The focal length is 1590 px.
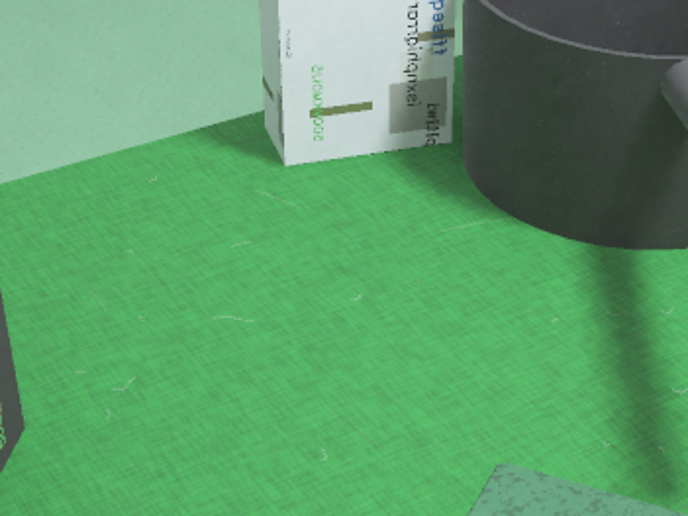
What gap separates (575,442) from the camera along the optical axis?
0.59 meters

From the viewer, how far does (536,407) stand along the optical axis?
61.1cm

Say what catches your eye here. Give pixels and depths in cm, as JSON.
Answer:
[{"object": "pot", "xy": [614, 112], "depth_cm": 66.5}]

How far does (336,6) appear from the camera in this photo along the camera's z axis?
0.73 m

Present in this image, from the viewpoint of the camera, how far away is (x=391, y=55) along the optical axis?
74.7cm

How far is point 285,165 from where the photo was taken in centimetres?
76.3

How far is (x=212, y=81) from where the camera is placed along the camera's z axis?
252.3 cm
